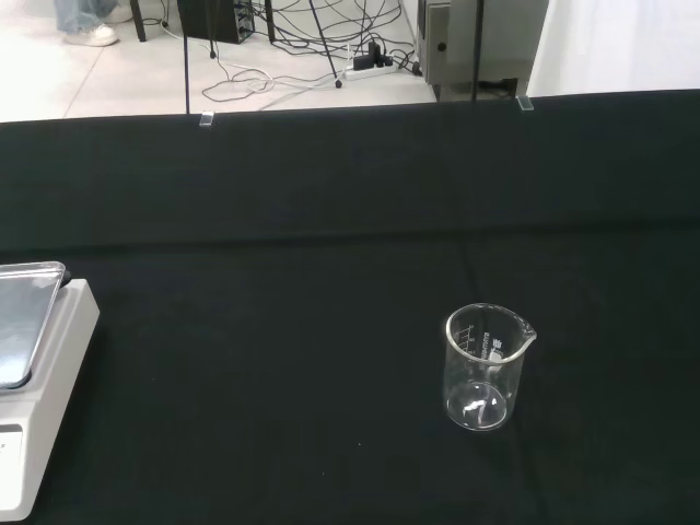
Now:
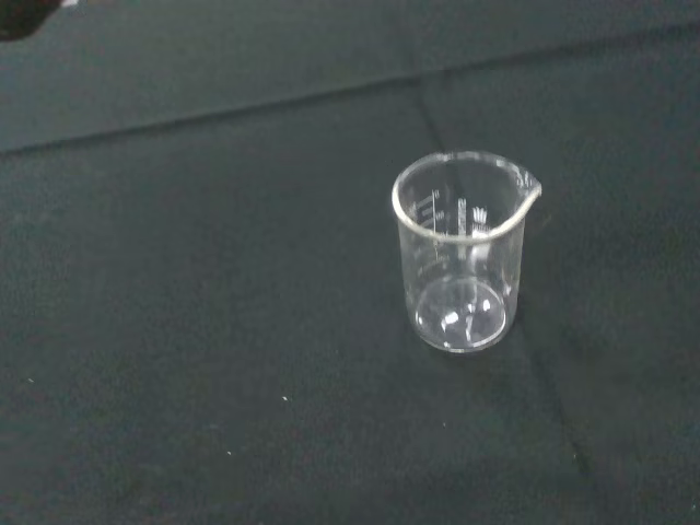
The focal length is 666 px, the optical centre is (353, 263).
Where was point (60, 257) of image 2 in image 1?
[211, 326]
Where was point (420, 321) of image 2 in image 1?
[450, 406]
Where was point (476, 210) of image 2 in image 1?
[495, 340]
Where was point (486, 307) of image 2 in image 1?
[493, 403]
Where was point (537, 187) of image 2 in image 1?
[534, 334]
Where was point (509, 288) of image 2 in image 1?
[510, 393]
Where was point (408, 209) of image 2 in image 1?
[453, 334]
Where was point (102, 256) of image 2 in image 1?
[239, 330]
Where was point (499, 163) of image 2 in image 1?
[512, 315]
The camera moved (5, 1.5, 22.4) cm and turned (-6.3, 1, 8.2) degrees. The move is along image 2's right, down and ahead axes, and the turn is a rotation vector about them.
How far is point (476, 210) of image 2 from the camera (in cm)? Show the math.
In image 1: (495, 340)
Lens distortion: small
With the camera's turn undone = (495, 340) rotated by (6.3, -1, -8.2) degrees = (486, 247)
Disparity in y = 247 - 210 = 37 px
Pixels from centre = 247 - 263 = -16 px
Depth = (focal length · move down - pixels from centre · move ahead) / disparity = (666 · 1.5 - (-16) · 22.4) / 37 = (999 - (-358.4)) / 37 = 1357.4 / 37 = 36.7 cm
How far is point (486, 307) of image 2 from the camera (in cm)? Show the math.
In image 1: (493, 403)
Lens distortion: small
With the camera's turn undone = (493, 403) rotated by (6.3, -1, -8.2) degrees = (492, 308)
Disparity in x = 492 - 486 = 6 px, too small to triangulate
Estimated depth ≈ 35.7 cm
